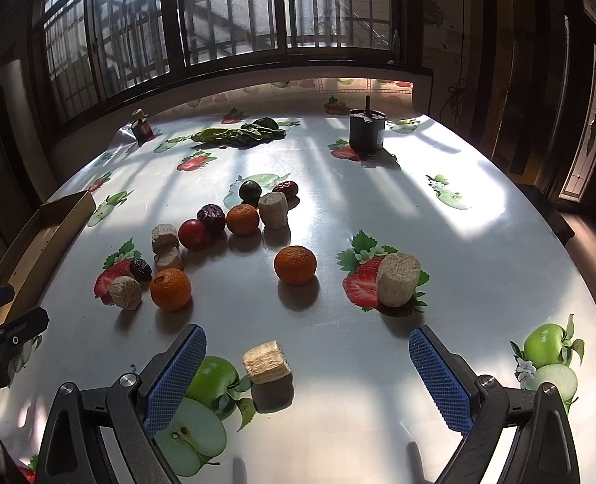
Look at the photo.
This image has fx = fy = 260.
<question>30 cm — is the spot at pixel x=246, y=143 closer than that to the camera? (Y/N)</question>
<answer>N</answer>
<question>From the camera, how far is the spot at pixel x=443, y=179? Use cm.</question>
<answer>30.5 cm</answer>
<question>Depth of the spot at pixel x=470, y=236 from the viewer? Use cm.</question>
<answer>22.3 cm</answer>
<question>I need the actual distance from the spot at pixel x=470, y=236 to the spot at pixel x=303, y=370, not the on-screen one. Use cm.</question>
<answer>21.3 cm</answer>
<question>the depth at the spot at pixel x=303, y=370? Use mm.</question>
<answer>149 mm</answer>
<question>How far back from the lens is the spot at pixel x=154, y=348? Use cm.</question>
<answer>16.3 cm</answer>
